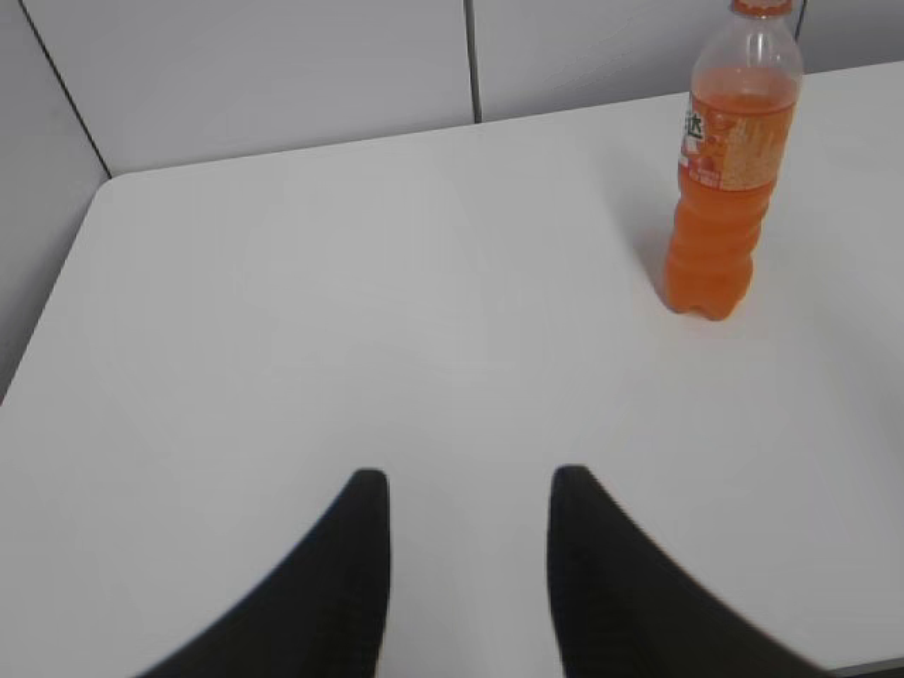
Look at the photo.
How far forward of the tool tip is the bottle, along the tool axis? Use centimetres. Format: JSON
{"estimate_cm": 33.0}

Operator check: the bottle left or right of TCP? Format: JSON
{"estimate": "right"}

